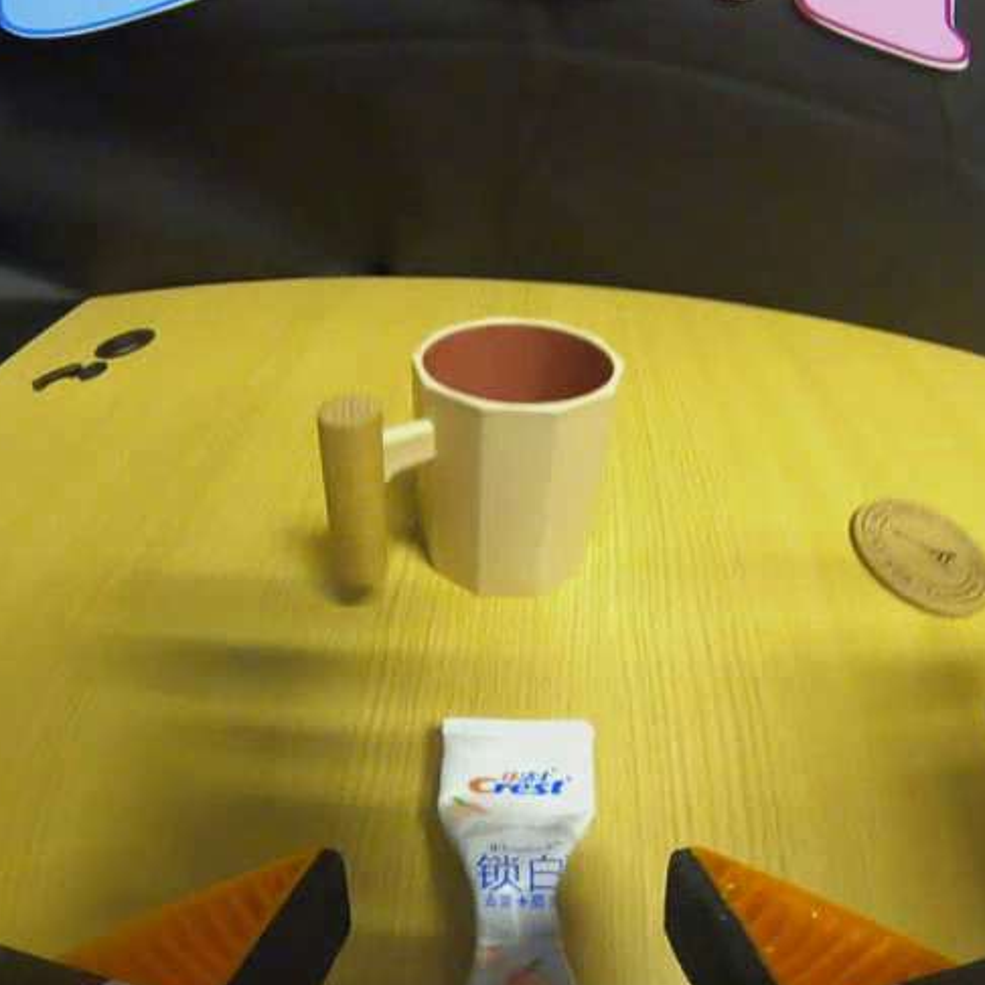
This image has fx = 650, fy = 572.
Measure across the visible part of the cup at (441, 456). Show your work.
True span ≈ 9.6 cm
Opposite edges: (323, 456), (604, 456)
Apparent span = 604 − 323 = 281 px
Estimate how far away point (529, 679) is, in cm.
24.0
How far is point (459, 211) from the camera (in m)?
0.44
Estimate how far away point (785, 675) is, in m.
0.24
